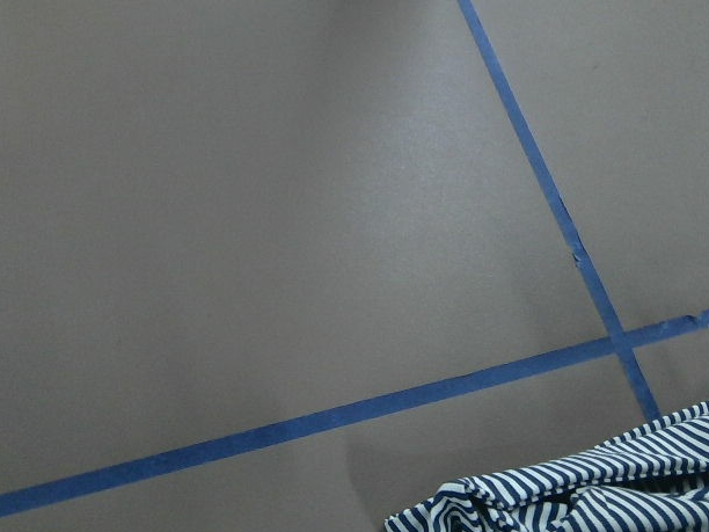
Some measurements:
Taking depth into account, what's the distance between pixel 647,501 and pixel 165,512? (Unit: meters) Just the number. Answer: 0.233
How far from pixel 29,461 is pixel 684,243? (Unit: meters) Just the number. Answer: 0.383
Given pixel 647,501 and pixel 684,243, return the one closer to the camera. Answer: pixel 647,501
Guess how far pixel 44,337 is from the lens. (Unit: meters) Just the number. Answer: 0.278
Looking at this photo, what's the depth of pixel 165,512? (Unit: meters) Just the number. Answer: 0.252
